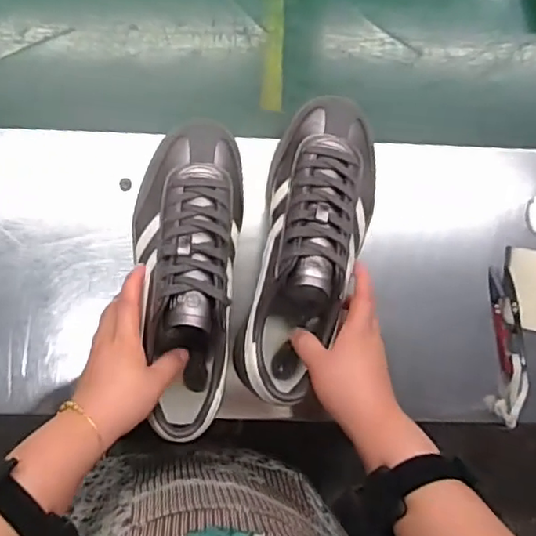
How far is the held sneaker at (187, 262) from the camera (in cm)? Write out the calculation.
Edges: (199, 121), (167, 441)
Real span across the view: about 27.4 cm
Span in pixels = sqrt((199 - 167)^2 + (441 - 121)^2) = 322 px
Focal length: about 600 px
Depth = focal length * real span / span in pixels = 600 * 27.4 / 322 = 51.1 cm
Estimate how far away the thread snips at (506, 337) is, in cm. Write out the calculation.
Edges: (507, 268), (503, 421)
Real span across the view: about 14.7 cm
Span in pixels = sqrt((507 - 503)^2 + (421 - 268)^2) = 153 px
Depth = focal length * real span / span in pixels = 600 * 14.7 / 153 = 57.6 cm
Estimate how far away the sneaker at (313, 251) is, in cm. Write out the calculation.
Edges: (339, 96), (280, 405)
Real span across the view: about 27.0 cm
Span in pixels = sqrt((339 - 280)^2 + (405 - 96)^2) = 315 px
Depth = focal length * real span / span in pixels = 600 * 27.0 / 315 = 51.4 cm
